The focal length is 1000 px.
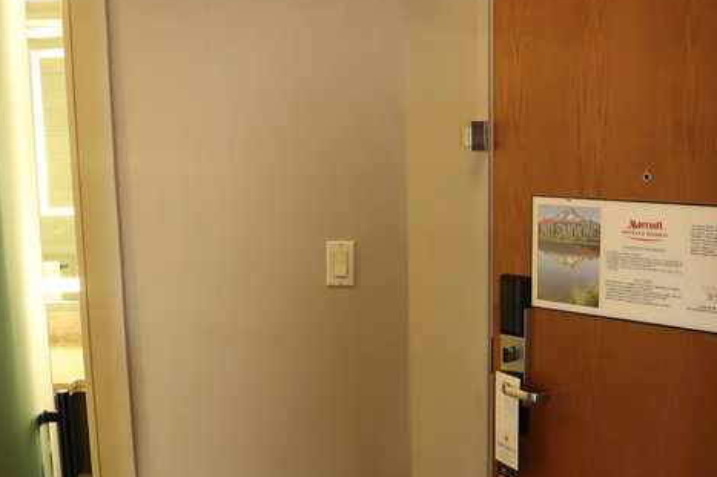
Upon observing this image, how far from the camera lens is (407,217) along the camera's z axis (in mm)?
2642

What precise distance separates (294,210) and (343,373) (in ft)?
1.50

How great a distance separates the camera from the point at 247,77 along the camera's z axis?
266 centimetres

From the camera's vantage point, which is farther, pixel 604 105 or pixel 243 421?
pixel 243 421

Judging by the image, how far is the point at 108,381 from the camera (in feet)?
8.95

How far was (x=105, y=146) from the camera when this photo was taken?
8.72 ft

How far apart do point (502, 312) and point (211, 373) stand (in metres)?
0.83

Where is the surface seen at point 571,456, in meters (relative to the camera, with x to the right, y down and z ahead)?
(0.50, 0.51, 2.34)

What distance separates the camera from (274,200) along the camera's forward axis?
2.67 metres

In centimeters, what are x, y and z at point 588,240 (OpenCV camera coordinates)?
(52, 1, 227)

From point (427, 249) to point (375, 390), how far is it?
41 centimetres

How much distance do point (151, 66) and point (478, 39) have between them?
0.85m

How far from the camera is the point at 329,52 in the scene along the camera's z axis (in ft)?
8.64

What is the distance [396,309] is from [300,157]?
0.47m

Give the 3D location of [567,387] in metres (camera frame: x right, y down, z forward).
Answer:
(0.49, 0.35, 2.33)

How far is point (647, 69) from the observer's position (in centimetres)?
215

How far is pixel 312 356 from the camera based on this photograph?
8.86 feet

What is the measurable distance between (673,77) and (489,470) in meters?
1.04

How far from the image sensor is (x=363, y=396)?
270 centimetres

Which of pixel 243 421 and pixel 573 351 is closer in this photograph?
pixel 573 351
